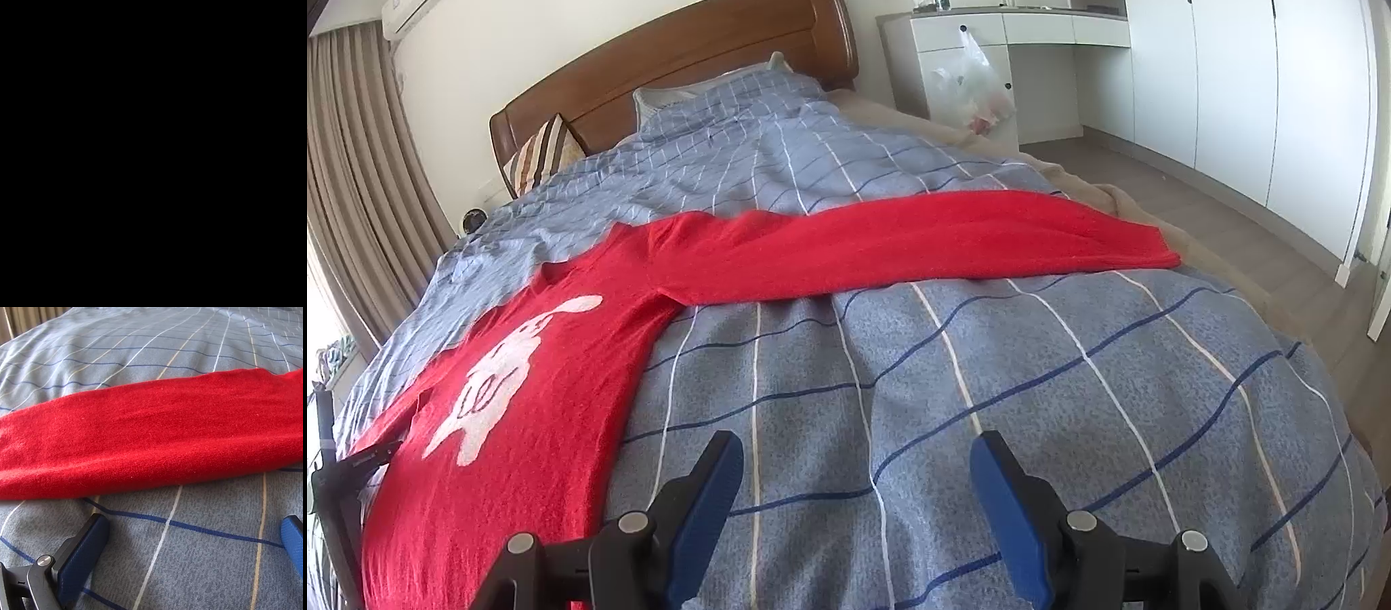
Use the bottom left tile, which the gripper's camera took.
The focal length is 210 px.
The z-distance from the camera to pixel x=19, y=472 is 0.111 m.
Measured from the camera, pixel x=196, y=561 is 0.079 m away.
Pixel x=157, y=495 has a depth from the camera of 0.103 m.
